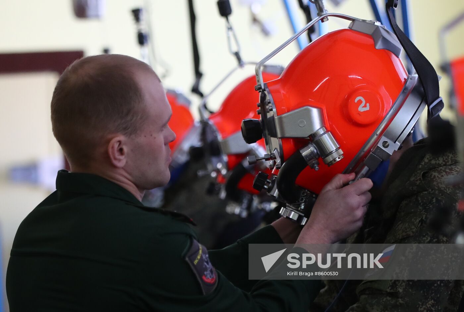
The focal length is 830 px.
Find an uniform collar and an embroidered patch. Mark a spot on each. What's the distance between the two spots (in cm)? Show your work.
Uniform collar: at (93, 185), depth ≈ 147.3 cm
Embroidered patch: at (202, 267), depth ≈ 141.4 cm
Difference in the image plane ≈ 23.9 cm
Depth difference = 147.3 − 141.4 = 5.9 cm
Total distance = √(difference in the image plane² + depth difference²) = √(23.9² + 5.9²) = 24.6 cm
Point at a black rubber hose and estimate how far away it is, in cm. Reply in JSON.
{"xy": [290, 178], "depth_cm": 151.7}
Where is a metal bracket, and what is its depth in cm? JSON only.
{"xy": [378, 35], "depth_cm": 153.1}
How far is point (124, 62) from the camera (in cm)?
151.2
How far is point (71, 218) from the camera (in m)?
1.445
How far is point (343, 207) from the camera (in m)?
1.492
